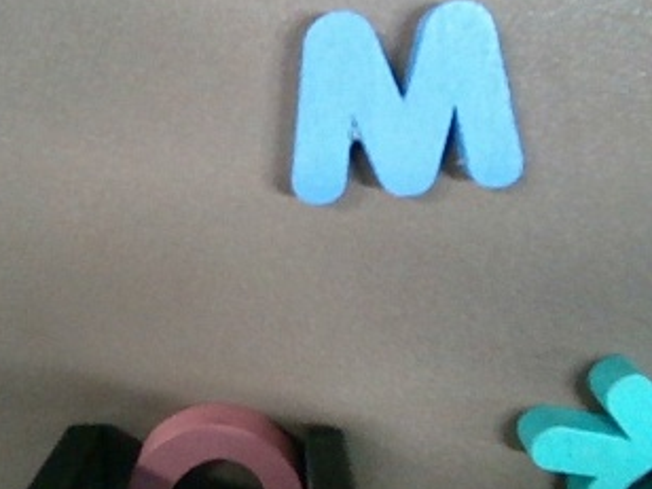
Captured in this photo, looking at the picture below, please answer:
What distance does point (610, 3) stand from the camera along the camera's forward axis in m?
0.140

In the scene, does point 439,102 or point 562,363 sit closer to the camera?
point 439,102

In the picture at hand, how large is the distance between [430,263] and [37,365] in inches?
2.91

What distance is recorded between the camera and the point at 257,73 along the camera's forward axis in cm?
13.7

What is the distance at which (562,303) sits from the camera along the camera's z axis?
0.504 ft

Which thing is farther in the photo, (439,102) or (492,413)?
(492,413)

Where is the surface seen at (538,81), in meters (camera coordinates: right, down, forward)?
(0.036, -0.028, 0.142)

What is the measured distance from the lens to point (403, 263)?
14.9 cm

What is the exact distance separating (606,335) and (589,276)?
12 millimetres

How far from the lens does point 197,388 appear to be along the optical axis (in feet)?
0.499

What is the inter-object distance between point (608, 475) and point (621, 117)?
0.064m

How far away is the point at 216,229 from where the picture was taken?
144 millimetres

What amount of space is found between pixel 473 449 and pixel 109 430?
2.69 inches

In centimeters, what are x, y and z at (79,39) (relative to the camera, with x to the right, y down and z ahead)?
(-4.2, -3.5, 13.3)

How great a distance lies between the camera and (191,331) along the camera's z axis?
0.489 ft

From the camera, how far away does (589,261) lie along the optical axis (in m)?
0.152

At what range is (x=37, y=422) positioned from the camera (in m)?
0.151

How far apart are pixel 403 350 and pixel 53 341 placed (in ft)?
0.209

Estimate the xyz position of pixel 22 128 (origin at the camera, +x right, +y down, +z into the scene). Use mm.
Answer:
(-52, -20, 136)

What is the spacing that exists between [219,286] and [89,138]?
35mm
